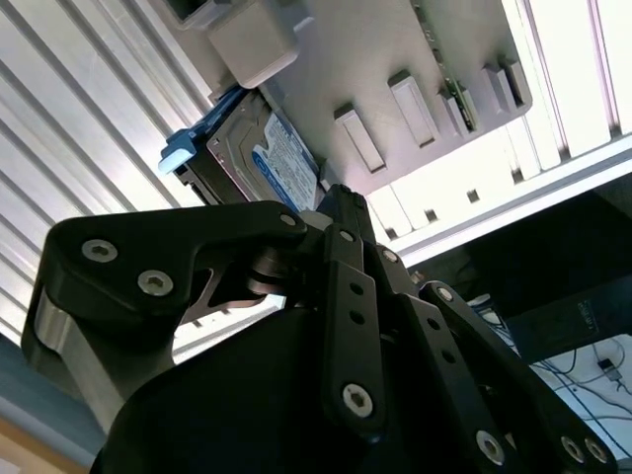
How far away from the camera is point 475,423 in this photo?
69 mm

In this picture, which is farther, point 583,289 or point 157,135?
point 583,289

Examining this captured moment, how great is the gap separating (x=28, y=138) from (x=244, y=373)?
0.365 meters

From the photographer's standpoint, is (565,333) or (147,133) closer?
(147,133)

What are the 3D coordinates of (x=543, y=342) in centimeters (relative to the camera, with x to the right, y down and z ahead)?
(61.7, 29.0, 104.6)

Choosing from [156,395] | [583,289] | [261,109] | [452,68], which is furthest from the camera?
[583,289]

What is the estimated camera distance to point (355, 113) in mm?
293

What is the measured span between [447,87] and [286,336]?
26.5 centimetres

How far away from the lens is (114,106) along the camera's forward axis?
313 mm

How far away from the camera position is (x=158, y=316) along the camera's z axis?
71 mm

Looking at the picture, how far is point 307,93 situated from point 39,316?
0.253 metres

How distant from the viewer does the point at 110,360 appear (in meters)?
0.071

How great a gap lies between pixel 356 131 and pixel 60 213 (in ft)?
0.943

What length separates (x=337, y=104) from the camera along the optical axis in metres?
0.298

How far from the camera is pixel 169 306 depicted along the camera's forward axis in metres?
0.073

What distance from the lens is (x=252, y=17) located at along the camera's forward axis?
149 millimetres

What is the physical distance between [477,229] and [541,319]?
812 mm

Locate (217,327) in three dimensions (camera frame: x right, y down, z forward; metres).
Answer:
(-0.110, 0.105, 0.441)

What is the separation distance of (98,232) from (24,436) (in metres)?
0.749

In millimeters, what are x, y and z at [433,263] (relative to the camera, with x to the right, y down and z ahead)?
(414, 100, 1372)

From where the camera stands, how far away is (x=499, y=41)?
274mm

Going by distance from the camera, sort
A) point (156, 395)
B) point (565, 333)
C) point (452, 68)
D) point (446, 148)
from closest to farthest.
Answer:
1. point (156, 395)
2. point (452, 68)
3. point (446, 148)
4. point (565, 333)

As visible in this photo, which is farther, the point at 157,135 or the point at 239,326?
the point at 239,326
